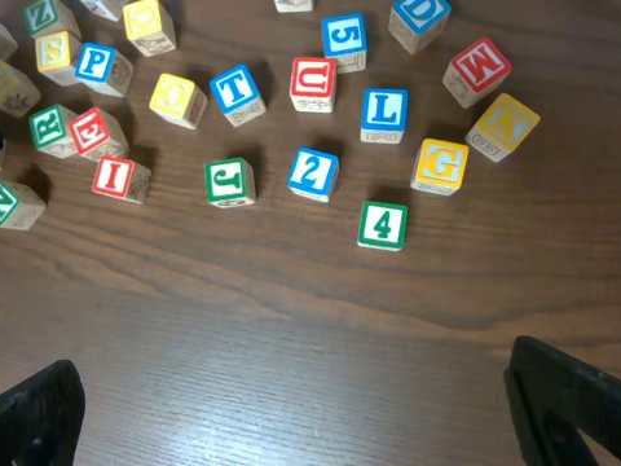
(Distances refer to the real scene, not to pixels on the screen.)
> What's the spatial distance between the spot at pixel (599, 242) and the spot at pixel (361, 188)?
Around 169 mm.
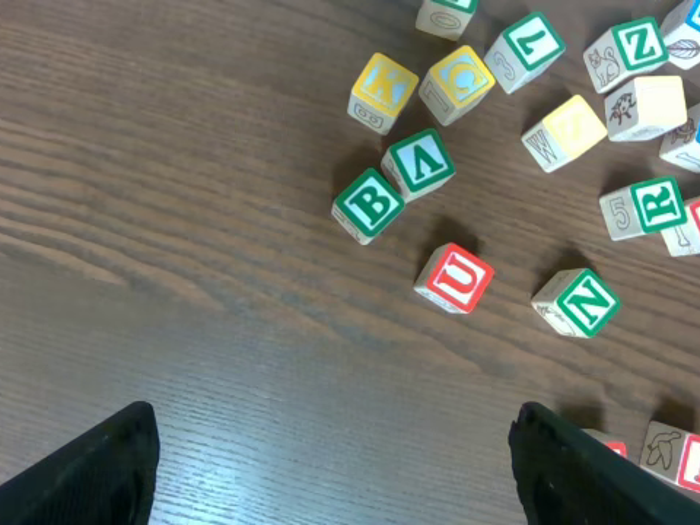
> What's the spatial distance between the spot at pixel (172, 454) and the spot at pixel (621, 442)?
Around 260 mm.
